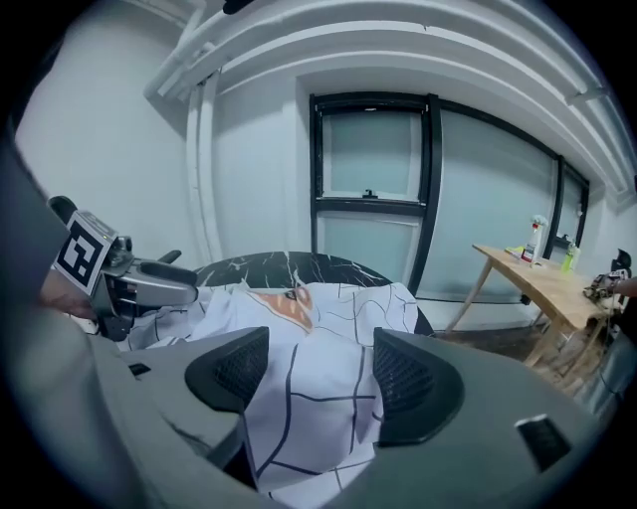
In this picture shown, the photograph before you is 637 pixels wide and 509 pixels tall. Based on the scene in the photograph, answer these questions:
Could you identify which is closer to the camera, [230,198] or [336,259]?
[336,259]

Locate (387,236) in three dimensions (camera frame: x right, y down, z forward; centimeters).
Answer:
(56.3, -15.0, 114.8)

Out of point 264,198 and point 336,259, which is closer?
point 336,259

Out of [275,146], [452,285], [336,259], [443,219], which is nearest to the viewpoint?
[336,259]

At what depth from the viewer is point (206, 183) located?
0.855 meters

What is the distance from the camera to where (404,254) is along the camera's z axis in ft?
3.806

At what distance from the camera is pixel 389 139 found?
2.908 ft

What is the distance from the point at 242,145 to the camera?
87.1cm

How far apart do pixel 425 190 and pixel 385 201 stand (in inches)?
12.08

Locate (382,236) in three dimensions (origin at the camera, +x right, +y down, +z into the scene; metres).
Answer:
(0.525, -0.150, 1.160)

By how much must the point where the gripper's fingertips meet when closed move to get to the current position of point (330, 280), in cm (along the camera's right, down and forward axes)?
(4.6, 2.8, 34.7)

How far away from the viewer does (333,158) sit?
41.80 inches

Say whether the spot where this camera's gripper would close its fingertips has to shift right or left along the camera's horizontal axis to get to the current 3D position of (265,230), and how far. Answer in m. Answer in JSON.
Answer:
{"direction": "left", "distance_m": 0.383}

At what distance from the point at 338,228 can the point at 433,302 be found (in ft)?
3.671

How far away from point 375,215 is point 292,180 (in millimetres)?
676

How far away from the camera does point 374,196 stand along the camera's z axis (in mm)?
1068

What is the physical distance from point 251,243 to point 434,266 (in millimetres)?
1542

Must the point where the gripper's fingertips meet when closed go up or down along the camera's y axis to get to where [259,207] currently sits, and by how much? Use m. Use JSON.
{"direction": "up", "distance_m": 0.393}

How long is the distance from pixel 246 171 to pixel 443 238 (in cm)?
158.3

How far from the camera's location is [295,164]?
2.719ft

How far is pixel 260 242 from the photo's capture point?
111.7 cm

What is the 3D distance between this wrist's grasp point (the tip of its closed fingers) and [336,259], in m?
0.494

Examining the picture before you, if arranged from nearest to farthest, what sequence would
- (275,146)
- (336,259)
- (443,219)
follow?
(336,259)
(275,146)
(443,219)

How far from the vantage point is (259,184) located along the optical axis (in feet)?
3.107

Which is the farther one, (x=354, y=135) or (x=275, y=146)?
(x=354, y=135)

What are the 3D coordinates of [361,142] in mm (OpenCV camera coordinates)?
(329, -845, 955)

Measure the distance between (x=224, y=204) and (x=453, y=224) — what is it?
6.058 ft
